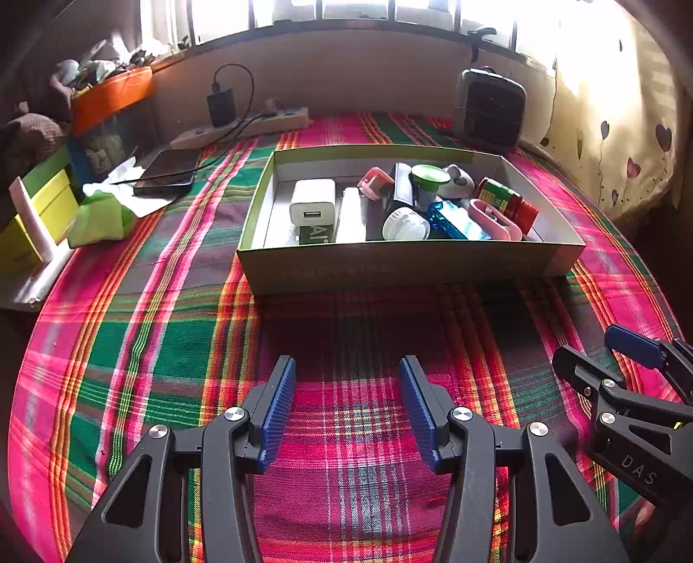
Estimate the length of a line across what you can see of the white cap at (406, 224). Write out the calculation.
Actual size: about 2.9 cm
Edge pixels: (383, 224), (429, 224)
Size in the image = 429 - 383 = 46 px
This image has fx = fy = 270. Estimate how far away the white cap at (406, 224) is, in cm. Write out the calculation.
Depth = focal length * actual size / size in the image = 270 * 2.9 / 46 = 17.0 cm
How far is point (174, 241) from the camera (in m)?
0.195
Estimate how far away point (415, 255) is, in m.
0.137
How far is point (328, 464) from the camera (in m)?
0.098
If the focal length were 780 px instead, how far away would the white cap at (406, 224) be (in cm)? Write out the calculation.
Depth = focal length * actual size / size in the image = 780 * 2.9 / 46 = 49.2 cm
